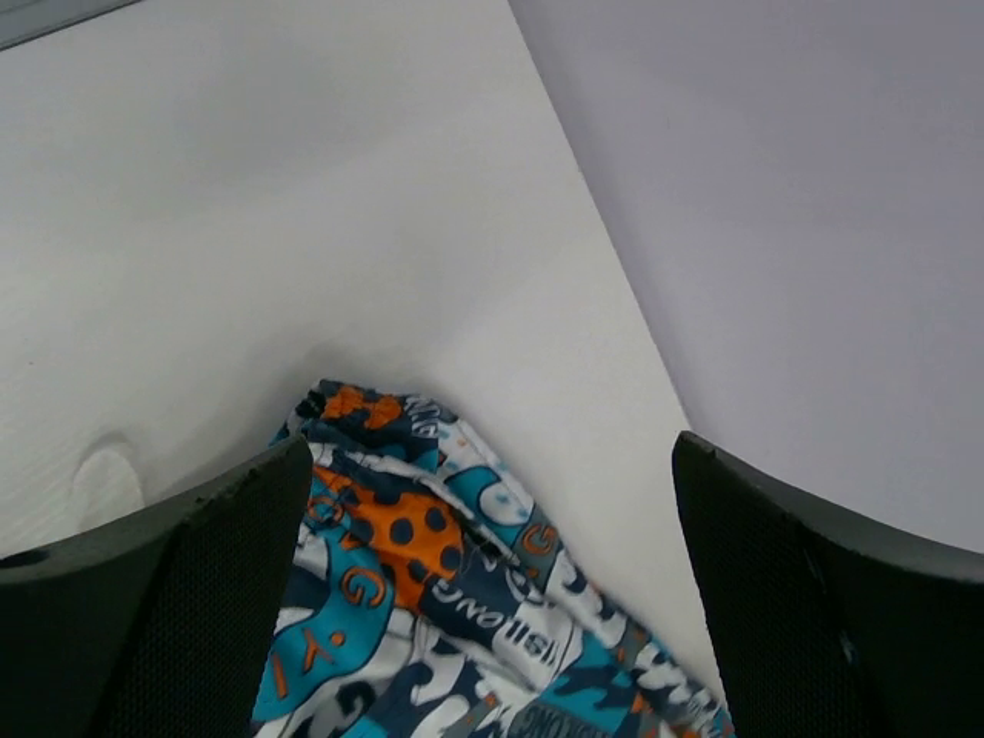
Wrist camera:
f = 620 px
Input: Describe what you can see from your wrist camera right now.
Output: A crumpled piece of patterned fabric in teal, orange, navy and white lies on a plain whitish surface, running off the bottom of the view. Two dark gripper fingers reach in from the lower left and lower right, on either side of it. A plain greyish-lavender area fills the upper right.
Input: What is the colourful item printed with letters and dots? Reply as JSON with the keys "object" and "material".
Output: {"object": "crumpled patterned cloth or garment", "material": "fabric"}
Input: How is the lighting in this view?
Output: Rather dim, with soft shadows
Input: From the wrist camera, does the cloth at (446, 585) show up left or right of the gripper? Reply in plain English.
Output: I'm going with left.
